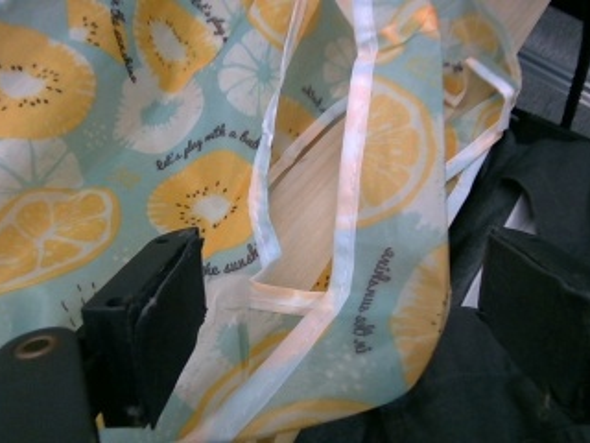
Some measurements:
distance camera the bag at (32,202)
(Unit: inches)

5.6 inches

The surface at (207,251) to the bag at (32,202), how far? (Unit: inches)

2.5 inches

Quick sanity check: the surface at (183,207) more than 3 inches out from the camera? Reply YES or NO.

YES

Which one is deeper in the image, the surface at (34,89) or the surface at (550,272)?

The surface at (34,89)

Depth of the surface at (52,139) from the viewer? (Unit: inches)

5.7 inches

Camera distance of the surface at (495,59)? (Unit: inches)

8.5 inches

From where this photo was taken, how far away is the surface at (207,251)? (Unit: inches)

6.4 inches

